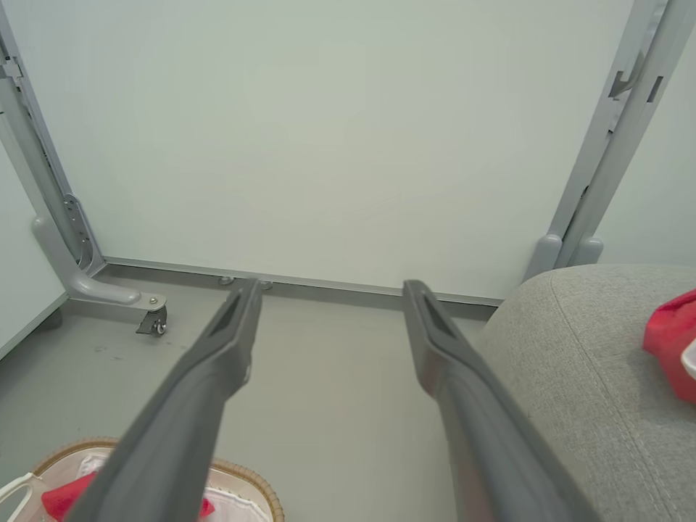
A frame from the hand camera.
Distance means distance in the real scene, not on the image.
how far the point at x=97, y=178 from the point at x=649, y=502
894 millimeters
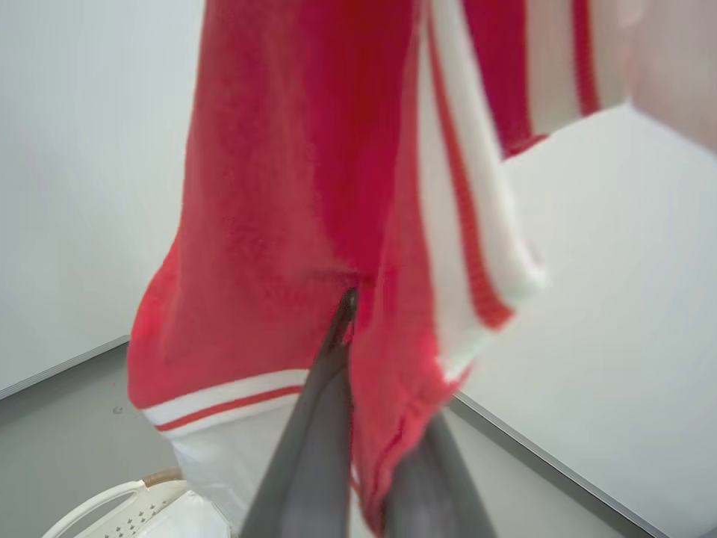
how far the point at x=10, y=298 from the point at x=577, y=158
765 millimeters
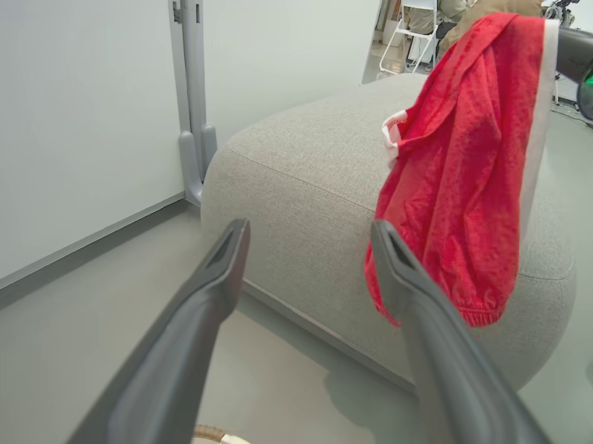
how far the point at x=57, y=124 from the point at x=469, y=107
594 millimeters
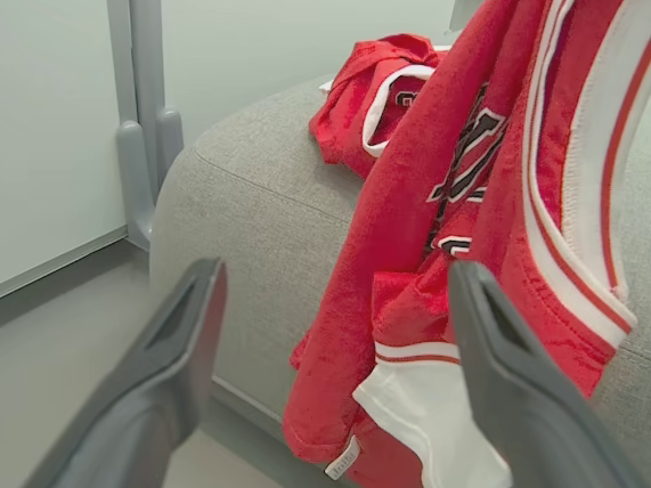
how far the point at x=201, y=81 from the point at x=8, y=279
387 millimeters
